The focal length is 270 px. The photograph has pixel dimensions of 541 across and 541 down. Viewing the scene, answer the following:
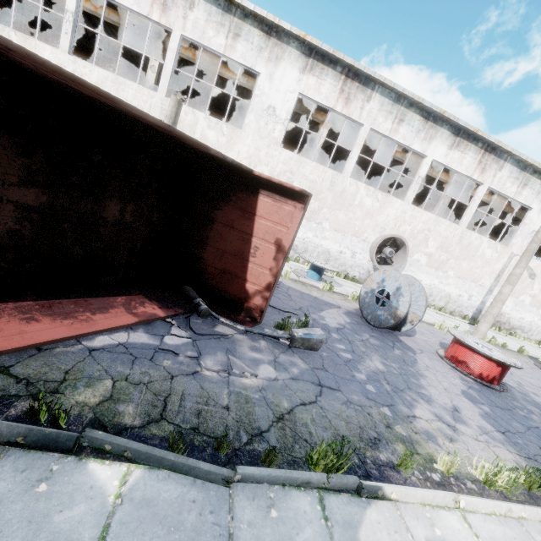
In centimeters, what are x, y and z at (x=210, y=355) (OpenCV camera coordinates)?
(-99, 142, 451)

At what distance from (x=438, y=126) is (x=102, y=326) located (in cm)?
1770

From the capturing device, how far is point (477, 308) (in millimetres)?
18328

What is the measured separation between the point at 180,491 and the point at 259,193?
4.79 metres

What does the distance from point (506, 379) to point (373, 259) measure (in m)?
7.90

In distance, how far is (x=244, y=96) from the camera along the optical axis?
23.1 metres

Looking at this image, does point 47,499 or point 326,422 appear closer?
point 47,499

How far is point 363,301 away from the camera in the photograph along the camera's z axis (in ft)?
32.9

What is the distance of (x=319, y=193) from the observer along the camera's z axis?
1466cm

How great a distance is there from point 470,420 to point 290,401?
435cm

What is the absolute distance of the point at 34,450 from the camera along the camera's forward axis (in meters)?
2.38

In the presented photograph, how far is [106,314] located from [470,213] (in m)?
19.3

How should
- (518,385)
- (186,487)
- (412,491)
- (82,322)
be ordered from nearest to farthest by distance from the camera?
(186,487) < (412,491) < (82,322) < (518,385)

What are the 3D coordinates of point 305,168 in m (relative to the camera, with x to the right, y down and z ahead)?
(1.84, -5.35, 14.20)

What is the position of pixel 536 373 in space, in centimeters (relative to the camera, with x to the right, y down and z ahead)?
(1159, 448, 1180)

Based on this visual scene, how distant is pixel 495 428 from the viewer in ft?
19.1

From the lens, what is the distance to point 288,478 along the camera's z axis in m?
2.88

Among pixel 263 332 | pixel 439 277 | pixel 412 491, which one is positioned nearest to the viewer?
pixel 412 491

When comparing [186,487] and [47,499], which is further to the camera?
[186,487]

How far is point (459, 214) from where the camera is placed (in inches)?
1399

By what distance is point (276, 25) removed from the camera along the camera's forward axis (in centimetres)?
1201

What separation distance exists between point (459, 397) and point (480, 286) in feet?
48.3

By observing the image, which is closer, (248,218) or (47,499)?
(47,499)
